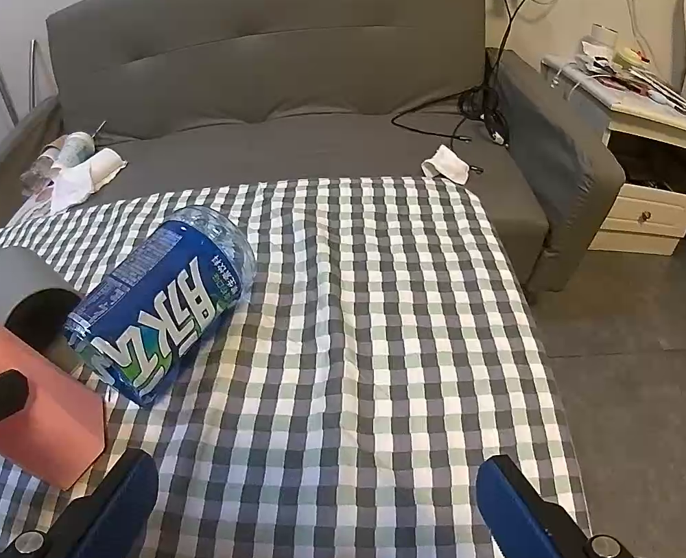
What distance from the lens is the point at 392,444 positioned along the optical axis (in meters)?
0.200

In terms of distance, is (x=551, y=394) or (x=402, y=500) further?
(x=551, y=394)

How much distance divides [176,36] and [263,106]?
30.2 centimetres

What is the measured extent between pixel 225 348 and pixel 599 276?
3.520ft

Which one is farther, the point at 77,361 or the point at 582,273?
the point at 582,273

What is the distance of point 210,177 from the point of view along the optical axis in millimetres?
811

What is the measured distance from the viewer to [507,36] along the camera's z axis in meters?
0.899

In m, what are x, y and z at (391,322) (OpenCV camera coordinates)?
(0.030, 0.026, 0.256)

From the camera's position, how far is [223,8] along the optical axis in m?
0.857

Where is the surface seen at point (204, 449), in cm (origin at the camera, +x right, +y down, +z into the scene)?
(-7.1, 8.6, 19.6)

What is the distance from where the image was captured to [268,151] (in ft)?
2.852

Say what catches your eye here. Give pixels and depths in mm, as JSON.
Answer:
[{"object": "nightstand", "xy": [655, 150], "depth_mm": 974}]

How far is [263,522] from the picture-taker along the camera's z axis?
0.170 metres

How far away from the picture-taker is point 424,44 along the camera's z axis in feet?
2.996

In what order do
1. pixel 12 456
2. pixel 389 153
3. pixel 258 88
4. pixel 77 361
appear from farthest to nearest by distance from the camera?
1. pixel 258 88
2. pixel 389 153
3. pixel 77 361
4. pixel 12 456

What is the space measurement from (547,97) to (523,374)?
0.755 metres

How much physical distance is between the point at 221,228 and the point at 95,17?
107.5 cm

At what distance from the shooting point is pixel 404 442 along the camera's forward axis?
200 mm
